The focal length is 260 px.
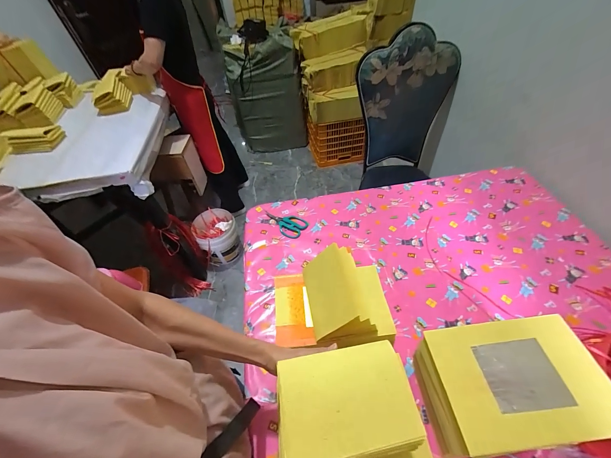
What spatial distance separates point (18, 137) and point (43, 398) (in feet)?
4.702

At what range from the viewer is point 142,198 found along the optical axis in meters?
1.042

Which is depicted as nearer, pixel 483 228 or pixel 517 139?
pixel 483 228

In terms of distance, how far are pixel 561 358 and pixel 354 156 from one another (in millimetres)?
1787

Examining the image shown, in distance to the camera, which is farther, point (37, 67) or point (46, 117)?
point (37, 67)

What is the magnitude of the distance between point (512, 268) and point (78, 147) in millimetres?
1895

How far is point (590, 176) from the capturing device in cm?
144.8

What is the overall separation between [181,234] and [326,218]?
0.863 meters

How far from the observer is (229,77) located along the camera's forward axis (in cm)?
225.2

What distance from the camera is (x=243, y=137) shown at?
2.422m

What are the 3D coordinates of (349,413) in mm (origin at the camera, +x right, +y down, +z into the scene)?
(53, 222, 312)

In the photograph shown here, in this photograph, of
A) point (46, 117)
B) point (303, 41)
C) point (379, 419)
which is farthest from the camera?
point (303, 41)

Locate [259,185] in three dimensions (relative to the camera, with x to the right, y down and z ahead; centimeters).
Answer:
(-35.7, -33.1, 200.0)

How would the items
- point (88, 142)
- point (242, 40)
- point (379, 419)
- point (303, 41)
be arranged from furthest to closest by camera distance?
1. point (242, 40)
2. point (303, 41)
3. point (88, 142)
4. point (379, 419)

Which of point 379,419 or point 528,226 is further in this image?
point 528,226

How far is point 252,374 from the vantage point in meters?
0.567

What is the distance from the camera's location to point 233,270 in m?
1.605

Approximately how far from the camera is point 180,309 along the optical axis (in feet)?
1.321

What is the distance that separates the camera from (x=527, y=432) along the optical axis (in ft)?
1.139

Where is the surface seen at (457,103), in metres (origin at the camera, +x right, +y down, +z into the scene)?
(0.770, -0.634, 1.317)

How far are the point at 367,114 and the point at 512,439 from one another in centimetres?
118.7

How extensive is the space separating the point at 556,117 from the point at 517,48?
0.472 metres

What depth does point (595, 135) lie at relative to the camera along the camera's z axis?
51.77 inches
